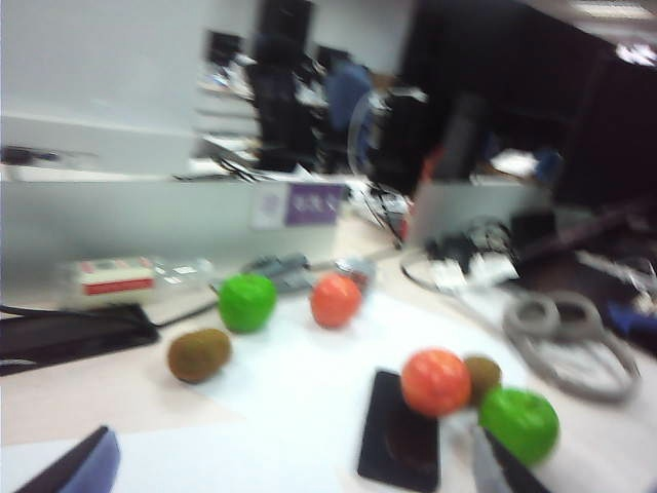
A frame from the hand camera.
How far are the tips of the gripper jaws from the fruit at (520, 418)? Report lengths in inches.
Approximately 17.0 inches.
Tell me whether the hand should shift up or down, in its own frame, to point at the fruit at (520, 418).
The gripper should go down.
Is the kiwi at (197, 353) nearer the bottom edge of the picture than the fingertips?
No.
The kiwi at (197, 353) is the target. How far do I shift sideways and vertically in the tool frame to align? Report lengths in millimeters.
Shift 144 millimeters left and 265 millimeters down.
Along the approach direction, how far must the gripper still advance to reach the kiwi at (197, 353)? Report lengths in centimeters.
About 31.9 centimeters along the axis.
